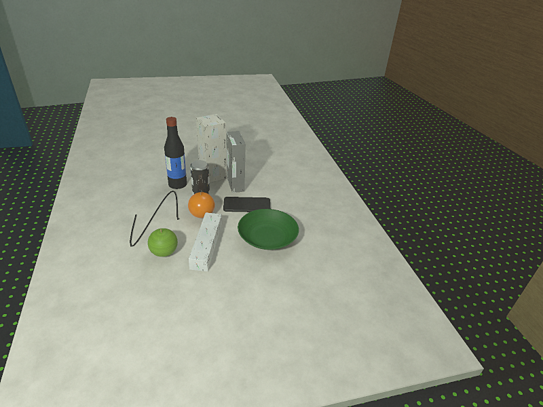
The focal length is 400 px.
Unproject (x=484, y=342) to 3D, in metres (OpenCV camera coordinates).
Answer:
(0.998, 0.652, 1.849)

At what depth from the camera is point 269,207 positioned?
3.997 ft

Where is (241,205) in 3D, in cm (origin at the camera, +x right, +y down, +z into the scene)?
(-9.3, 0.5, 121.8)

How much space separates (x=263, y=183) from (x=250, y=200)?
0.118 meters

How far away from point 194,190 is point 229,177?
15.5 cm

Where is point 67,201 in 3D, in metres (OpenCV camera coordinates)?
(-0.616, -0.005, 1.194)

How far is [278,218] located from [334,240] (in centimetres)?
17.4

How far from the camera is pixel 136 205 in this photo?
1.201m

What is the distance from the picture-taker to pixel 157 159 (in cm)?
142.1

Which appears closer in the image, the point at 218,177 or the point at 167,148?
the point at 167,148

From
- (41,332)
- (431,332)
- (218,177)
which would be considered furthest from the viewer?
(218,177)

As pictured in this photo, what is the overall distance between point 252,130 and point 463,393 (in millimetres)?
1402

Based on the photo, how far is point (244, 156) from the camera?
1210 mm

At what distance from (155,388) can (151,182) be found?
2.330 ft

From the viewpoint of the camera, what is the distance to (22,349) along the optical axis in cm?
80.2

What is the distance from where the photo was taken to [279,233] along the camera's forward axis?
3.710ft

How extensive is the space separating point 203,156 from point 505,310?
173.5 centimetres

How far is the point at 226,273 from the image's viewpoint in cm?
100.1

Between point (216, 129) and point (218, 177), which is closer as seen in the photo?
point (216, 129)

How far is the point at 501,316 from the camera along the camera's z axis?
1980mm

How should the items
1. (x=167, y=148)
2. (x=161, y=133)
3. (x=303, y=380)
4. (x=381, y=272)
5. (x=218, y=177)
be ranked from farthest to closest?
(x=161, y=133) → (x=218, y=177) → (x=167, y=148) → (x=381, y=272) → (x=303, y=380)

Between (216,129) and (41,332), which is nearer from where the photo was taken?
(41,332)

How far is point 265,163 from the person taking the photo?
1.439 meters
